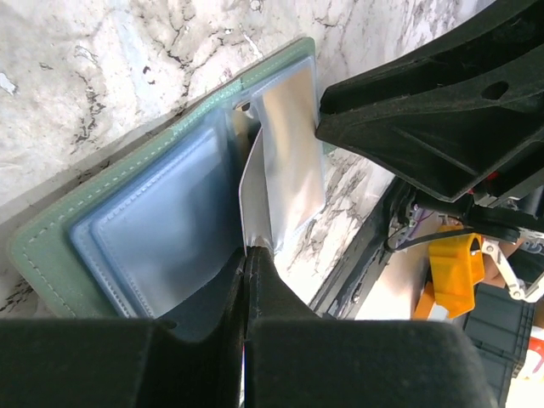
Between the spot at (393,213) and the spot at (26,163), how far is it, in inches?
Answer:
14.6 in.
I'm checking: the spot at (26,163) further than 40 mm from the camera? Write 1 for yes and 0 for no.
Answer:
1
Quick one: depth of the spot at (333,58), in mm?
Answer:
213 mm.
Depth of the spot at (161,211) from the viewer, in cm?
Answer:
12.0 cm.
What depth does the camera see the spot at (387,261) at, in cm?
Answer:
46.6 cm.
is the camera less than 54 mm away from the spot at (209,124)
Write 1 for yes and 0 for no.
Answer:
0
